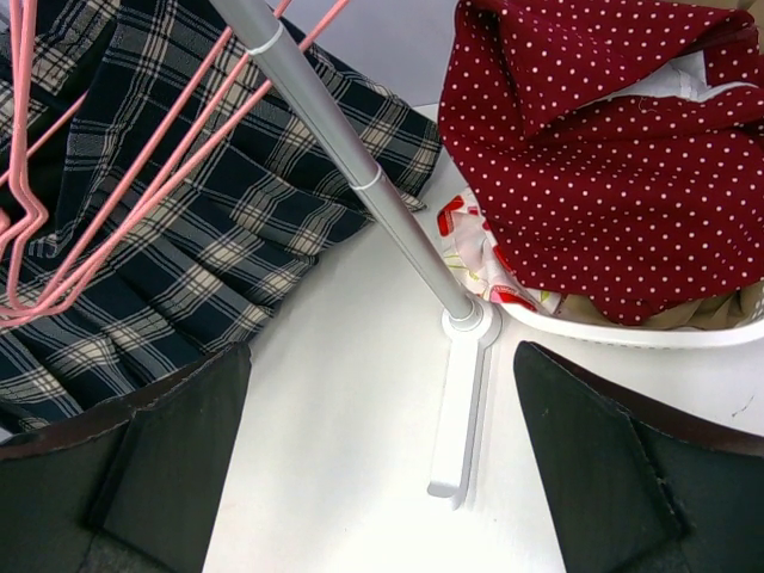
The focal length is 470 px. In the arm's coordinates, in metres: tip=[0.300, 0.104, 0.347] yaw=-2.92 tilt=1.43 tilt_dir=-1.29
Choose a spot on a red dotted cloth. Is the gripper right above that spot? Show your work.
Red dotted cloth: pixel (622, 202)
Spot straight below the gripper: (535, 493)
Gap right in the image: about 0.114 m
Gap up in the image: about 0.170 m
Image right, in the arm's axes = (cos(yaw), sin(yaw)) = (cos(-2.92), sin(-2.92)) = (-0.976, -0.220)
Image up, in the arm's axes = (-sin(yaw), cos(yaw)) = (0.220, -0.976)
Move = gap right * image right + gap up * image up = 0.114 * (-0.976, -0.220) + 0.170 * (0.220, -0.976) = (-0.074, -0.191) m
Target = tip + move = (0.300, 0.104) + (-0.074, -0.191) = (0.226, -0.087) m
Length of the move = sqrt((-0.074)^2 + (-0.191)^2) = 0.205 m
Lined up (within 0.02 m)? 0.205 >= 0.02, so no
